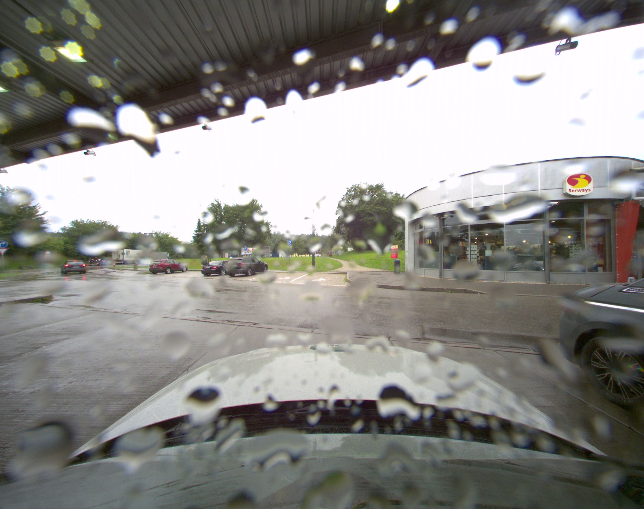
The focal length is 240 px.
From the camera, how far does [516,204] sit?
11477 mm

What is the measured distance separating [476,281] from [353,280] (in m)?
5.99

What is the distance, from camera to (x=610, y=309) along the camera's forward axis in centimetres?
244

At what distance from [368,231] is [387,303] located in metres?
40.9

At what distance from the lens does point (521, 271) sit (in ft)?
37.2

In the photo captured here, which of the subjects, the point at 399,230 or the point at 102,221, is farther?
the point at 102,221

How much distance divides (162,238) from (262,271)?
64.0m

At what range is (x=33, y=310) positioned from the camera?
721 centimetres

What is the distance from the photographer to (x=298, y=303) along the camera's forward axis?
785cm

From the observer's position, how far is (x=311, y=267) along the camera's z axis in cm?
2577

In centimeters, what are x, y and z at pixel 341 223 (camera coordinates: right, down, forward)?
(283, -559, 4626)

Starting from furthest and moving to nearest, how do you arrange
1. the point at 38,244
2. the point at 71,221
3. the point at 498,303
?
1. the point at 71,221
2. the point at 38,244
3. the point at 498,303

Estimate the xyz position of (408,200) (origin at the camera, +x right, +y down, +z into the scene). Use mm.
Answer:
(5692, -3597, 16822)

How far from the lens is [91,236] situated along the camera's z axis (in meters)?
55.3

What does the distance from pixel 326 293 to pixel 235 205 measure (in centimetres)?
5786

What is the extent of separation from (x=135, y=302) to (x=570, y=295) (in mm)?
10997

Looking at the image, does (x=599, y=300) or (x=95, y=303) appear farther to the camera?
(x=95, y=303)

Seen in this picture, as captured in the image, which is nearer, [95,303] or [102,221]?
[95,303]

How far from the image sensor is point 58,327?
539cm

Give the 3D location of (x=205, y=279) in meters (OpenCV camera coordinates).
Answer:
(-9.32, 1.99, 18.53)

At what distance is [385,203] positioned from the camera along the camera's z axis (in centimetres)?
4187

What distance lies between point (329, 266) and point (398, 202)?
24689mm

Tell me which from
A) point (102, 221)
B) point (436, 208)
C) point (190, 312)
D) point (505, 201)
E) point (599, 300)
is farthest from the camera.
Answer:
point (102, 221)
